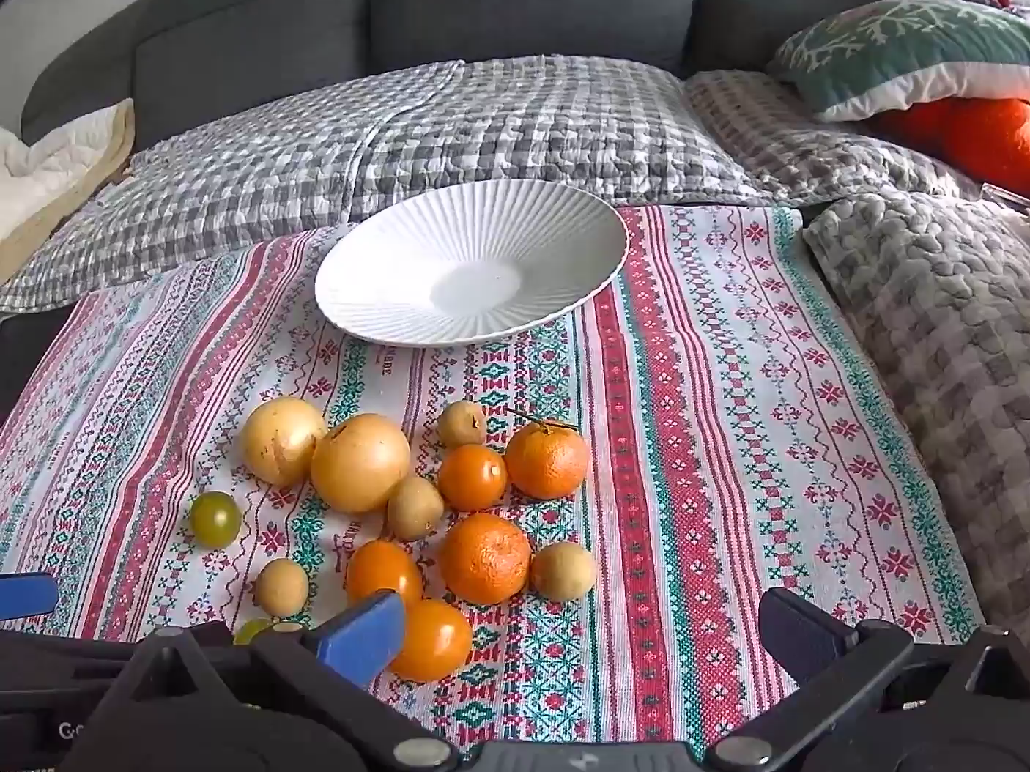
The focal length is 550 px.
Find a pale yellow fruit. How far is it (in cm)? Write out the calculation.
Location: (412, 505)
Endpoints: (390, 495), (438, 524)
Apparent size = sqrt((438 - 390)**2 + (524 - 495)**2) = 56 px
True size ~ 2.5 cm
Depth = focal length * true size / apparent size = 550 * 2.5 / 56 = 24.6 cm
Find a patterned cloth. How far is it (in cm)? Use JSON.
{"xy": [754, 459], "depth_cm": 26.0}
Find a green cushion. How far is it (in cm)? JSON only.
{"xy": [893, 53], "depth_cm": 35.2}
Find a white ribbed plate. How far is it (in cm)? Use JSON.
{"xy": [461, 264], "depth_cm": 37.7}
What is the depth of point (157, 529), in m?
0.23
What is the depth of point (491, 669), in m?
0.20
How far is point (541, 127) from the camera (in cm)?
44.1
